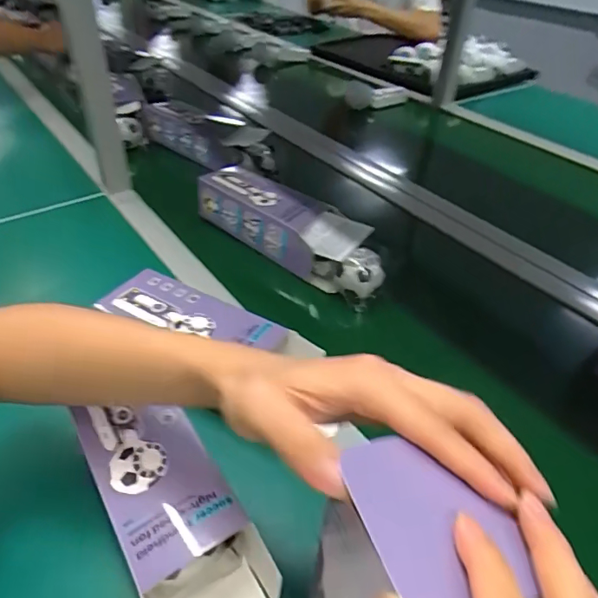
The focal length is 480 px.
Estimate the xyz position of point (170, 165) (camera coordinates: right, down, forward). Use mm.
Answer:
(-243, -251, 915)

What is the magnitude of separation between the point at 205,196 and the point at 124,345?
0.443m

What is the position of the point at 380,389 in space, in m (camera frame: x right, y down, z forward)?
(0.038, 0.042, 0.224)

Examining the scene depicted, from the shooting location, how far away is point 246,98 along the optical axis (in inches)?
51.26

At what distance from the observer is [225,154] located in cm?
86.4

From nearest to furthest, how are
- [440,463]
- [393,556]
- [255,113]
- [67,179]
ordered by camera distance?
1. [393,556]
2. [440,463]
3. [67,179]
4. [255,113]

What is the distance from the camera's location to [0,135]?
3.459 ft

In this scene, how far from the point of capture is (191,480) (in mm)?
355

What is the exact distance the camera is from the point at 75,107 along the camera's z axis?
3.674 ft

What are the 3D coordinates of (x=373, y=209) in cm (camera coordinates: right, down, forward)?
(12.8, -15.6, 84.0)

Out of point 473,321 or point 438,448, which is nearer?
point 438,448

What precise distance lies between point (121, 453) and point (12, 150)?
0.940 meters

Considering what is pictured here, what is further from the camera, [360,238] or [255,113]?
[255,113]

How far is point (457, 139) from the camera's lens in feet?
3.539

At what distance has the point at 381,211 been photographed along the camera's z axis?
82.5 centimetres

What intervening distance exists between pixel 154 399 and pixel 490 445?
204 millimetres

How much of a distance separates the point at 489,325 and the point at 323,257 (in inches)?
10.69

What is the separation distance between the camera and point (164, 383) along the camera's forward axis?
298 millimetres

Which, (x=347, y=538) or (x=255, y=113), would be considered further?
(x=255, y=113)

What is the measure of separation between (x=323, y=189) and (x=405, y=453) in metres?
0.697

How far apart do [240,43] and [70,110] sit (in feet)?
2.058

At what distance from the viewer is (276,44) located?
4.513 ft

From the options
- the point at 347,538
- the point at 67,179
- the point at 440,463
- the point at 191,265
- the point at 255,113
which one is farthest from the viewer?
the point at 255,113
